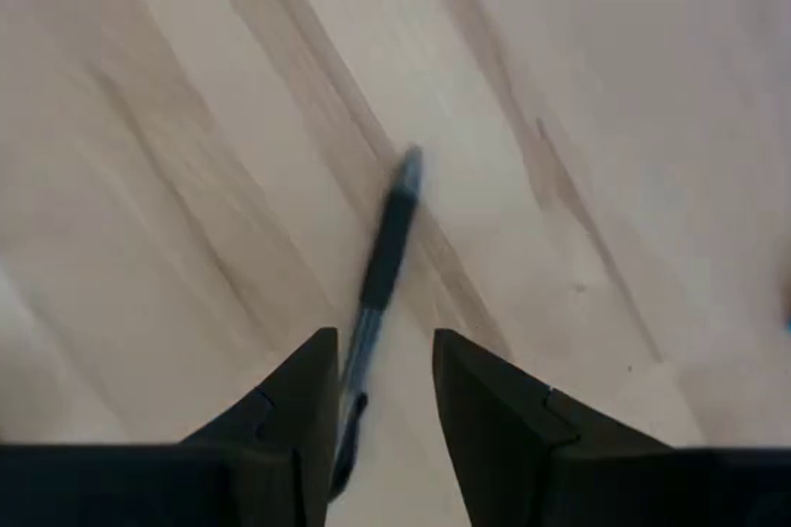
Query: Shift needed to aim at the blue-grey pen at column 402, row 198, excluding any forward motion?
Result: Translate 0.4 in right and 0.8 in up.
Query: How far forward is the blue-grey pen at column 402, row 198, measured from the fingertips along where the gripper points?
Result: Something like 2.4 in.
